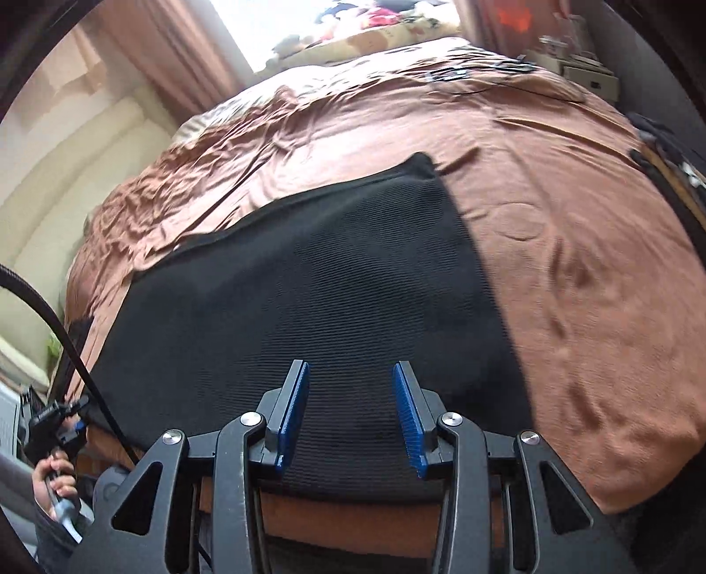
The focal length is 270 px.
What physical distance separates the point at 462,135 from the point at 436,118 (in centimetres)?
9.3

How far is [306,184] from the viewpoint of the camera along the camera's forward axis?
0.398 metres

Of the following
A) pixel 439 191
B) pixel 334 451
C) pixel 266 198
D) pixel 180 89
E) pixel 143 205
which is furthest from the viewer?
pixel 180 89

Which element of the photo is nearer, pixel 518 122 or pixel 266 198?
pixel 518 122

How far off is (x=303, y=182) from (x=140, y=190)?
80.2cm

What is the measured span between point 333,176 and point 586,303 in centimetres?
35.6

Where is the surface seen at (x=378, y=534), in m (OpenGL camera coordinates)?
(0.019, -0.155, -0.133)

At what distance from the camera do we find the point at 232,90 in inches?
44.53

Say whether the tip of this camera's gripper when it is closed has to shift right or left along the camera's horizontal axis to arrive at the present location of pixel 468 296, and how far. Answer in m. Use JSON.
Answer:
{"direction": "right", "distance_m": 0.091}

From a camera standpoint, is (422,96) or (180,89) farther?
(180,89)

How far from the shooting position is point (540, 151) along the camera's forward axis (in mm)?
246

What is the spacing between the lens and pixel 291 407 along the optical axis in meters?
0.085

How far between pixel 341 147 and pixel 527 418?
46.2cm

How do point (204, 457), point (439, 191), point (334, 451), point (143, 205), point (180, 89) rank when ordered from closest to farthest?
1. point (204, 457)
2. point (334, 451)
3. point (439, 191)
4. point (143, 205)
5. point (180, 89)

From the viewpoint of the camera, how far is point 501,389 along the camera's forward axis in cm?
15.0

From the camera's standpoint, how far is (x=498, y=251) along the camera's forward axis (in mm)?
207

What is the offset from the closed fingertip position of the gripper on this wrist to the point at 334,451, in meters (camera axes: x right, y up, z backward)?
(-0.010, -0.059, -0.025)

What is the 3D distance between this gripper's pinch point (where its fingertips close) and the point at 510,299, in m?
0.136

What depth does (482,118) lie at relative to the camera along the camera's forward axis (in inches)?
12.81

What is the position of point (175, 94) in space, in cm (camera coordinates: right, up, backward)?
(-101.6, 119.1, -104.8)

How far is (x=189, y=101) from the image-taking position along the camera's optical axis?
1116mm

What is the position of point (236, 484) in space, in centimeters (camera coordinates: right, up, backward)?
(-2.7, -4.4, -5.1)

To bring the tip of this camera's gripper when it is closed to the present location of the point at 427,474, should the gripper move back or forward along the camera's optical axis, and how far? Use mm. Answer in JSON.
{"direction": "back", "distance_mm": 65}

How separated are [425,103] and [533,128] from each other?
0.733ft

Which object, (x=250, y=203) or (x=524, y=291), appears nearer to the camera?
(x=524, y=291)

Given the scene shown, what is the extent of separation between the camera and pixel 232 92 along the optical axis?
1.139 meters

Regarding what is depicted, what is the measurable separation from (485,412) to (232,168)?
688 mm
